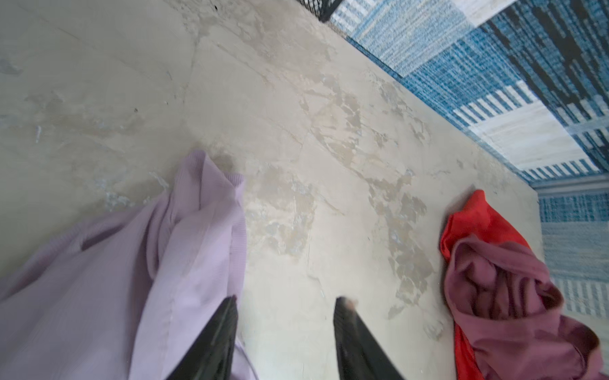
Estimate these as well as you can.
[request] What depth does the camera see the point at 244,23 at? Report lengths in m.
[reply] approx. 0.249 m
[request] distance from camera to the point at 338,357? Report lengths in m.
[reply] approx. 0.096 m
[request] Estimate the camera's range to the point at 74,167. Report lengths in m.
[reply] approx. 0.155 m
